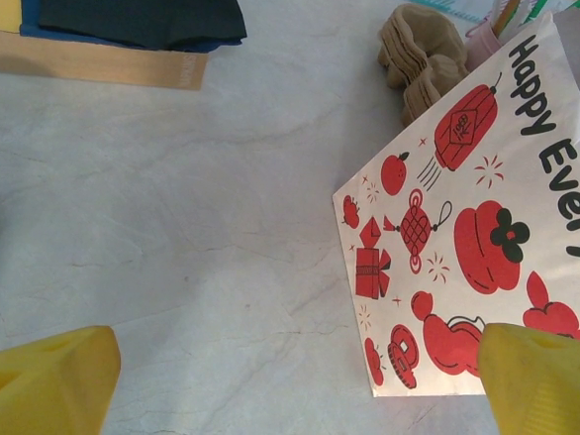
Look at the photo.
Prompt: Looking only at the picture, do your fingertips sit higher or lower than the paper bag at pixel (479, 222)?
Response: Lower.

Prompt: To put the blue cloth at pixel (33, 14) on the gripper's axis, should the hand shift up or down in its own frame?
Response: Up.

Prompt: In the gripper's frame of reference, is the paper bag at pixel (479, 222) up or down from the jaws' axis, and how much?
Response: Down: 0.048 m.

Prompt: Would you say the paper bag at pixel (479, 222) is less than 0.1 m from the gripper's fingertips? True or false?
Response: False.

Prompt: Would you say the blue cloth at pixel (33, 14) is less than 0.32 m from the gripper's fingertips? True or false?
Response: False.

